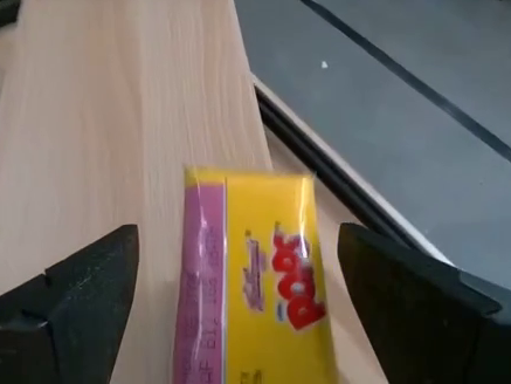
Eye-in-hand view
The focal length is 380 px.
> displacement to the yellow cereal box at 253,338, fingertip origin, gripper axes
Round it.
0 inches right, 1 inch down and 1 inch back, relative to the hand.
